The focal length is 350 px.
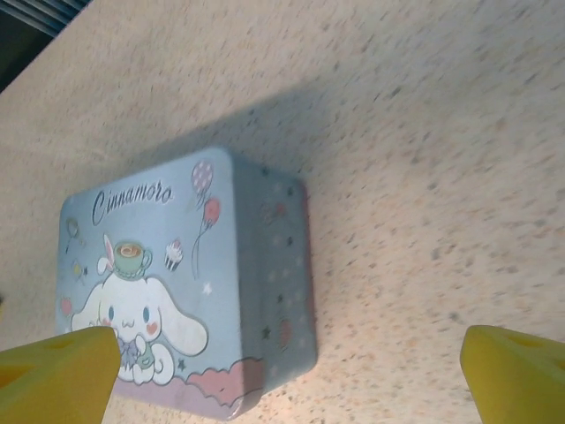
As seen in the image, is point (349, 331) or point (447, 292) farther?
point (349, 331)

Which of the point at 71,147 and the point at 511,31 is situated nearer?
the point at 511,31

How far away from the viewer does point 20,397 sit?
62 mm

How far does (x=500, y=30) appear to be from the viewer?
17.6cm

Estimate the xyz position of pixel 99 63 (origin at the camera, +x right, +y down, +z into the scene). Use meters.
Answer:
(-0.220, -0.181, 0.407)

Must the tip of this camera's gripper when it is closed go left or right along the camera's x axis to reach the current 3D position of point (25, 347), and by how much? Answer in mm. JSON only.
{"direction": "left", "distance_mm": 61}

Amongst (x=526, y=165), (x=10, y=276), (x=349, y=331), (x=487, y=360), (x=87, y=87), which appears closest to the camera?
(x=487, y=360)

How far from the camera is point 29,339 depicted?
425 mm

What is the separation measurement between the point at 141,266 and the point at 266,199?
81mm

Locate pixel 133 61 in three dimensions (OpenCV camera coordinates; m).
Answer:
(-0.160, -0.164, 0.364)

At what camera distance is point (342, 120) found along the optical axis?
8.67 inches

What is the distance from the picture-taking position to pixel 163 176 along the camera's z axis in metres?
0.192

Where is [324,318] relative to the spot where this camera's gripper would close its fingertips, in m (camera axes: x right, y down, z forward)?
(0.023, 0.028, 0.118)

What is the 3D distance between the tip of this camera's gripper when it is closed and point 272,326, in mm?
82

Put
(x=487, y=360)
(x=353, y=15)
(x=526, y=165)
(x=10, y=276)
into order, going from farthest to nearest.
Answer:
(x=10, y=276) → (x=353, y=15) → (x=526, y=165) → (x=487, y=360)

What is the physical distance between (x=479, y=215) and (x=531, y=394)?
11.9 cm

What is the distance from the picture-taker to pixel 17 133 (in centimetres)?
52.5

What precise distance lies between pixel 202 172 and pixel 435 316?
14.0cm

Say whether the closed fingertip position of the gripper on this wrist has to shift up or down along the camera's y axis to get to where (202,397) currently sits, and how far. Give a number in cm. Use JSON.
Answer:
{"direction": "down", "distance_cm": 5.0}

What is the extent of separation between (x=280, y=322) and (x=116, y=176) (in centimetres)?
26.6

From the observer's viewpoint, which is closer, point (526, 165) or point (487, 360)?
point (487, 360)

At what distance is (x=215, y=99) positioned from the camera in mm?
287

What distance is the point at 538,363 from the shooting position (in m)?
0.068

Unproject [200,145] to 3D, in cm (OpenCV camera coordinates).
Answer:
(-7.0, -5.9, 29.1)

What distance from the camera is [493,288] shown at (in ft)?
0.540

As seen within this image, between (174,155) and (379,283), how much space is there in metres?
0.210

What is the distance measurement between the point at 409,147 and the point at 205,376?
160mm
